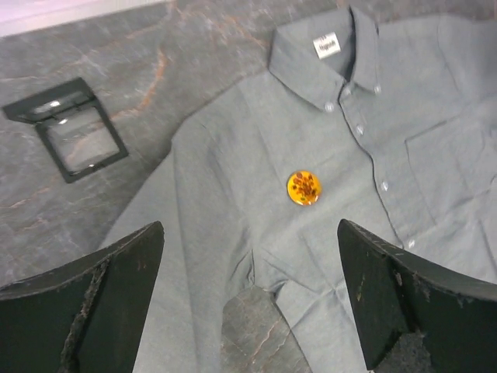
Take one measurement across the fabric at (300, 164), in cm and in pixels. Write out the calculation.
Real span ≈ 42.0 cm
Edge pixels: (300, 21), (300, 345)
Apparent span = 345 - 21 = 324 px
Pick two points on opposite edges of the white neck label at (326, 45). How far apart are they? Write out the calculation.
Real span ≈ 2.7 cm
Edge pixels: (323, 36), (330, 54)
Apparent span = sqrt((330 - 323)^2 + (54 - 36)^2) = 19 px
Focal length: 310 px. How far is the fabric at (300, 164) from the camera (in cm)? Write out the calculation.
Depth = focal length * real span / apparent span = 310 * 42.0 / 324 = 40.2 cm
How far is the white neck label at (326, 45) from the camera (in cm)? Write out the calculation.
Depth = focal length * real span / apparent span = 310 * 2.7 / 19 = 44.1 cm
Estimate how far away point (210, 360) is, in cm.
26.8
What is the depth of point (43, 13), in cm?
32.5
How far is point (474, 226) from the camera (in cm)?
46.1
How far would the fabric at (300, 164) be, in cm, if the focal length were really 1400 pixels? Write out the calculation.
Depth = focal length * real span / apparent span = 1400 * 42.0 / 324 = 181.5 cm
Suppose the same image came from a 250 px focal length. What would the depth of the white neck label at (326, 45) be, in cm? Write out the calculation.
Depth = focal length * real span / apparent span = 250 * 2.7 / 19 = 35.5 cm
